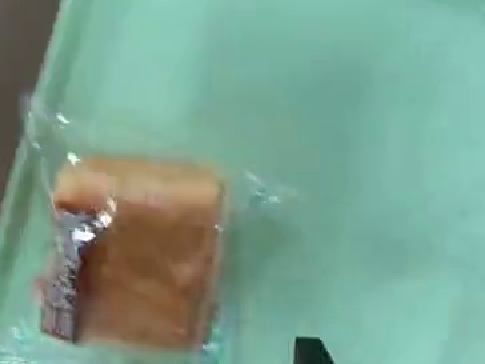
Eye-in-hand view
Q: Measure how far the green tray at x=313, y=55 is from the gripper's fingertips. Round it. Write numbers in words.
A: Six inches
